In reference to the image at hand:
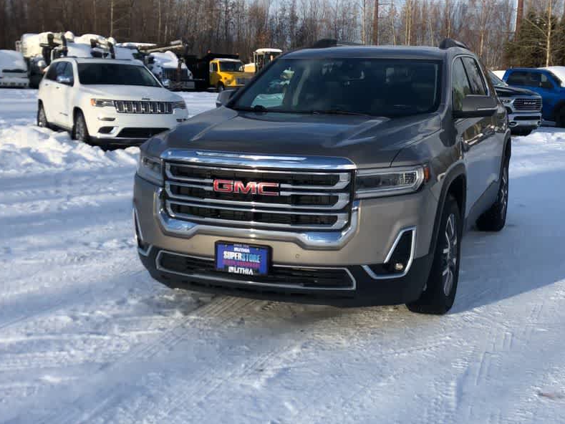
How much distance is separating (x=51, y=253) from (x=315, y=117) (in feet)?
8.77

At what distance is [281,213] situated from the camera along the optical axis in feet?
13.7

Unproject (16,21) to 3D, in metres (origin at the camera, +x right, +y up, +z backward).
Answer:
(-22.90, 16.42, -66.99)

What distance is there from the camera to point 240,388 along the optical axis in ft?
12.3

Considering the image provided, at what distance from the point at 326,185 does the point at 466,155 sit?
1.66 meters

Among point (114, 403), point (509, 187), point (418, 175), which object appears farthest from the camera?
point (509, 187)

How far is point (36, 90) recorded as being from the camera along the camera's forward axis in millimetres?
35558

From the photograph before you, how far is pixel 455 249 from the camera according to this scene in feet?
16.3

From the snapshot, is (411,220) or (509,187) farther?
(509,187)

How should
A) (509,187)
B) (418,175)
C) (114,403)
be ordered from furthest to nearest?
1. (509,187)
2. (418,175)
3. (114,403)

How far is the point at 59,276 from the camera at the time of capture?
18.7 ft

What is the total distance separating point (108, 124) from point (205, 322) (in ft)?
29.1

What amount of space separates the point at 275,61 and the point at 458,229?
210 centimetres

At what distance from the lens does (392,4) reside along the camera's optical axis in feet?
175

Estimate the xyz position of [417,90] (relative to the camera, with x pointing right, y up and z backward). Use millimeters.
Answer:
(990, 889, -5411)

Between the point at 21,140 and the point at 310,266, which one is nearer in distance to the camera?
the point at 310,266

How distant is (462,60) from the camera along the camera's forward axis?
21.0ft

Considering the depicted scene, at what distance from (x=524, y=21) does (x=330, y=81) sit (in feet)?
193

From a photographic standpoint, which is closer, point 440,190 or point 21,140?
point 440,190

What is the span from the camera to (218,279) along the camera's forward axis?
431 cm

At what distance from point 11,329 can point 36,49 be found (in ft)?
119

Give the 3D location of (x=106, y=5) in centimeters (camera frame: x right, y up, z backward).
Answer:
(-1455, 1716, -6379)

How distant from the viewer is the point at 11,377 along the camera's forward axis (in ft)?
12.7
